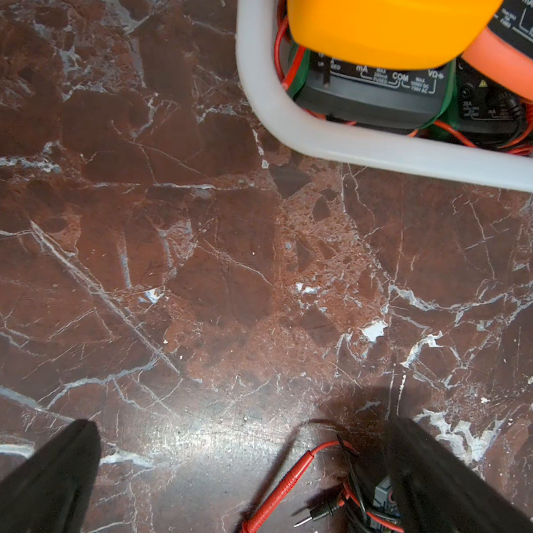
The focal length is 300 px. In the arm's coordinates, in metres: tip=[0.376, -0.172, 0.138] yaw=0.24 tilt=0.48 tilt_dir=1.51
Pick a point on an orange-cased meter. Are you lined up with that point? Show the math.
Orange-cased meter: pixel (518, 69)
Going straight down, the gripper lands at: (214, 336)
Error right in the image ≈ 0.158 m
Error up in the image ≈ 0.149 m
Image right, in the arm's axes = (cos(yaw), sin(yaw)) = (cos(0.24), sin(0.24)) = (0.971, 0.238)
Image up, in the arm's axes = (-sin(yaw), cos(yaw)) = (-0.238, 0.971)
Move = error right × image right + error up × image up = 0.158 × (0.971, 0.238) + 0.149 × (-0.238, 0.971) = (0.118, 0.182) m
New position = tip + move = (0.376, -0.172) + (0.118, 0.182) = (0.494, 0.010) m
Distance to move = √(0.118² + 0.182²) = 0.217 m
Lined up (within 0.02 m)? 0.217 ≥ 0.02, so no
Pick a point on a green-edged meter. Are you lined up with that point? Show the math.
Green-edged meter: pixel (370, 94)
Going straight down, the gripper lands at: (214, 336)
Error right in the image ≈ 0.065 m
Error up in the image ≈ 0.124 m
Image right, in the arm's axes = (cos(yaw), sin(yaw)) = (cos(0.24), sin(0.24)) = (0.971, 0.238)
Image up, in the arm's axes = (-sin(yaw), cos(yaw)) = (-0.238, 0.971)
Move = error right × image right + error up × image up = 0.065 × (0.971, 0.238) + 0.124 × (-0.238, 0.971) = (0.034, 0.136) m
New position = tip + move = (0.376, -0.172) + (0.034, 0.136) = (0.410, -0.036) m
Distance to move = √(0.034² + 0.136²) = 0.140 m
Lined up (within 0.02 m)? 0.140 ≥ 0.02, so no
